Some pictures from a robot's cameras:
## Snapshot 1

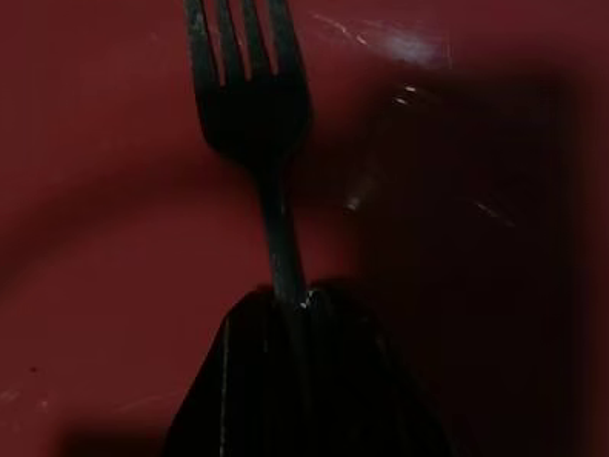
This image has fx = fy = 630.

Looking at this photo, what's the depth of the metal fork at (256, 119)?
12.1 centimeters.
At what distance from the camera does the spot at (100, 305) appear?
11.4 centimeters.
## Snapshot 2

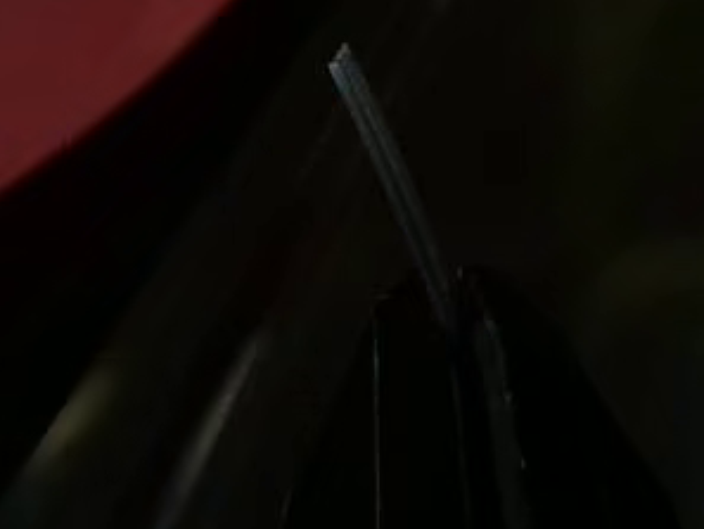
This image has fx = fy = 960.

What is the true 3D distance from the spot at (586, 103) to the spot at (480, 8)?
5.9 centimeters.
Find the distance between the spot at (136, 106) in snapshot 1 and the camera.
12.5 centimeters.
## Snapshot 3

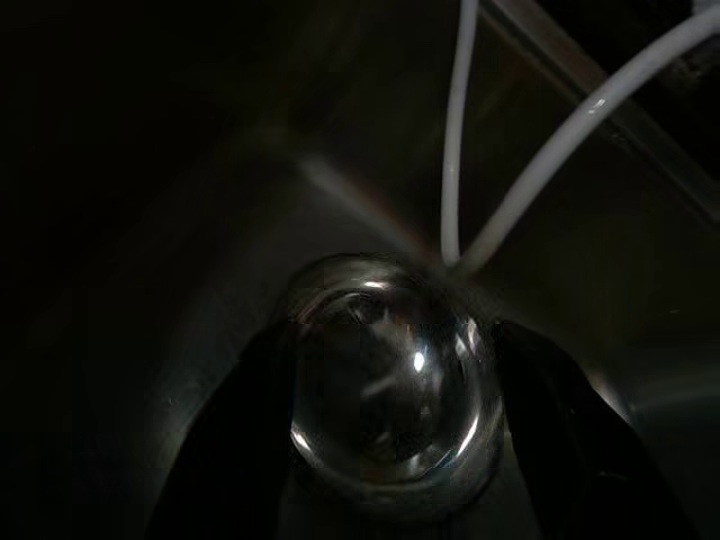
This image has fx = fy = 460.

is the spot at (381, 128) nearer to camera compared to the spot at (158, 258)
No.
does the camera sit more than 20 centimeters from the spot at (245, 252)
Yes.
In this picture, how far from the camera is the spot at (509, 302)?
40.4 centimeters.
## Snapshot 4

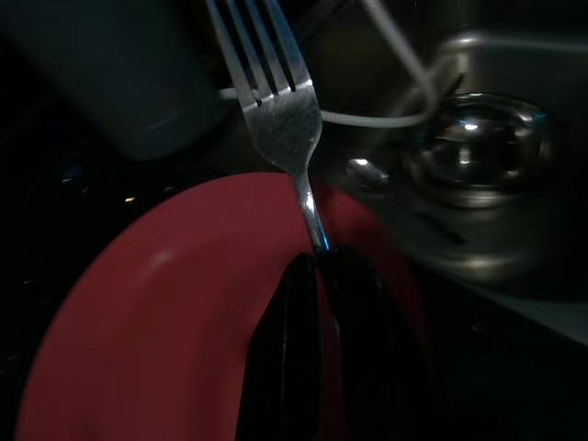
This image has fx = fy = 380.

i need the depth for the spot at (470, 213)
43.7 centimeters.
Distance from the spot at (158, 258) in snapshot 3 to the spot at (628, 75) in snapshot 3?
26.9 centimeters.
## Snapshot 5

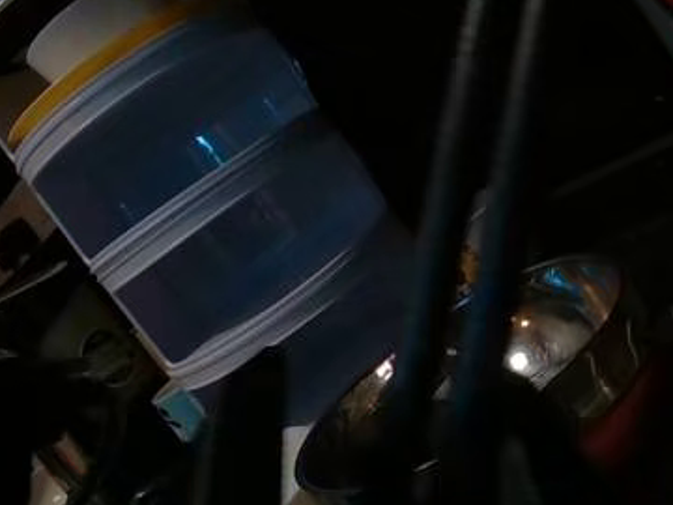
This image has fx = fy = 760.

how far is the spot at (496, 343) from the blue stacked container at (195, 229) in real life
48.8 centimeters.
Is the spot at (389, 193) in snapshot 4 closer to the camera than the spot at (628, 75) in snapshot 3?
No.
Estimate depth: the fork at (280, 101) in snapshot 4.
11.6 centimeters.
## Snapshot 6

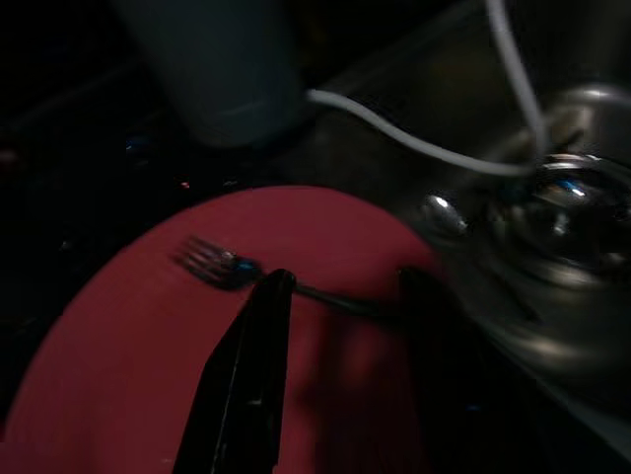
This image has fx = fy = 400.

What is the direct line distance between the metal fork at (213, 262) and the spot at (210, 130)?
12.5 centimeters.
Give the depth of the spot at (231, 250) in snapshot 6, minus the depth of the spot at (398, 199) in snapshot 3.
-13.8 centimeters.
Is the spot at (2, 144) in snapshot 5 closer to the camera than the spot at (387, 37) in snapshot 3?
No.
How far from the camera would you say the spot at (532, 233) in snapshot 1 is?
11.7 centimeters.
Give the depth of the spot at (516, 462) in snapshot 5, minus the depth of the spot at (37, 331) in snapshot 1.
-3.4 centimeters.
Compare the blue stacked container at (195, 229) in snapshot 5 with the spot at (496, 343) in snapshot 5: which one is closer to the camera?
The spot at (496, 343) in snapshot 5.
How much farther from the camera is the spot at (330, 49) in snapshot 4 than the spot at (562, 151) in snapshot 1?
32.1 centimeters.
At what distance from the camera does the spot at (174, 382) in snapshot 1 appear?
10.8 centimeters.
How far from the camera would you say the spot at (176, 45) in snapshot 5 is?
54.0 centimeters.
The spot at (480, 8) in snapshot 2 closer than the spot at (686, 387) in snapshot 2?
Yes.
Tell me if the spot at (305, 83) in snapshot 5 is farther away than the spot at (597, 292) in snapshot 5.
Yes.
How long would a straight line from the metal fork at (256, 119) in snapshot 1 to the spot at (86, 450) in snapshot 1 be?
6.8 centimeters.
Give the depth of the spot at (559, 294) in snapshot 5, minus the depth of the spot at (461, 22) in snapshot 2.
9.0 centimeters.
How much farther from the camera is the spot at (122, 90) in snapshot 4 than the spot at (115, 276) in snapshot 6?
3.9 centimeters.
